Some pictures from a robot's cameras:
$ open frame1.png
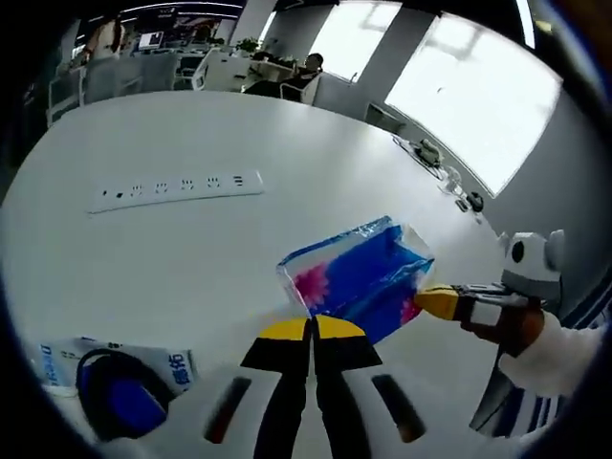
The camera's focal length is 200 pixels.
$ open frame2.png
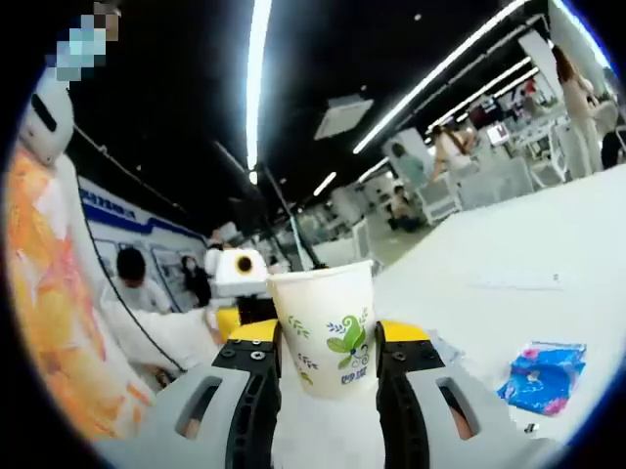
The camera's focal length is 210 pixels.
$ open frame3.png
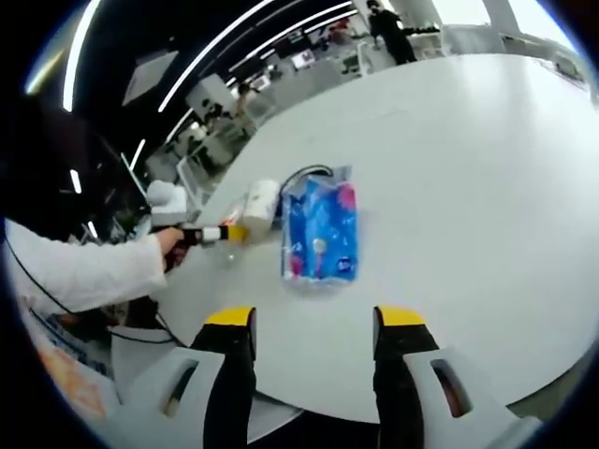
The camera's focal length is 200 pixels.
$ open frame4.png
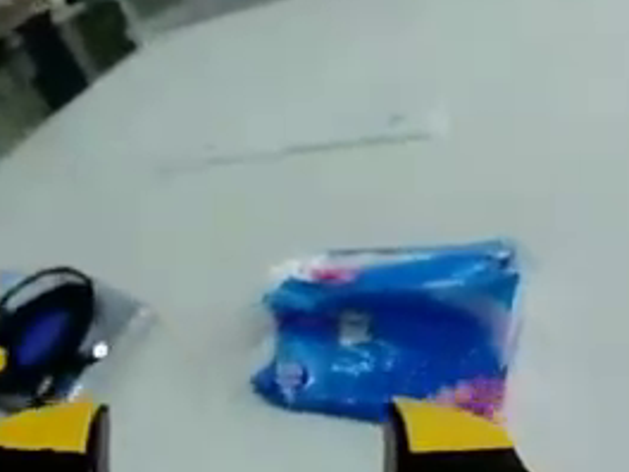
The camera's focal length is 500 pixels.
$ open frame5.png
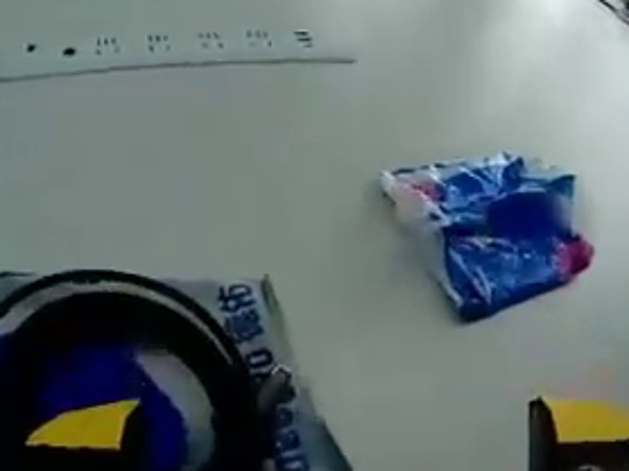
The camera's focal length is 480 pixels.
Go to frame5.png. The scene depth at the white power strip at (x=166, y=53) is 330 mm.
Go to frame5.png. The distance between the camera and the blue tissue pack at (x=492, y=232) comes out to 277 mm.
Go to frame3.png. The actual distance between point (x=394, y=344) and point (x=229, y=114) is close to 4540 mm.
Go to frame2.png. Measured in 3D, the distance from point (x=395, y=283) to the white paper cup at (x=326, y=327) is 673 mm.
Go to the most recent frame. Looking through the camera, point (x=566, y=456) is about 86 mm away.
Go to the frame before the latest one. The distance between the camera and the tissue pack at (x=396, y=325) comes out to 245 mm.
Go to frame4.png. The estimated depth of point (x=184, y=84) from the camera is 716 mm.
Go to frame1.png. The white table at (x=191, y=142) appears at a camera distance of 322 mm.
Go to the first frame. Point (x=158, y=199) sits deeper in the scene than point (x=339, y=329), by 126 mm.
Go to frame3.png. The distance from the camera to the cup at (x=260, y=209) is 324 mm.
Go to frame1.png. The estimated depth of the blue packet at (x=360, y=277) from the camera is 145 mm.
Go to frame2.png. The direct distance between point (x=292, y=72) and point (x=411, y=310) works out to 2761 mm.
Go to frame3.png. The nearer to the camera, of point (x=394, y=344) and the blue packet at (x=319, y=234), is point (x=394, y=344).
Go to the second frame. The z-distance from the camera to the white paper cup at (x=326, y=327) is 91 mm.
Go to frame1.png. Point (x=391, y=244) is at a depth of 179 mm.
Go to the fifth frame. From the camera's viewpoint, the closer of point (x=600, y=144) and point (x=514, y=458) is point (x=514, y=458).
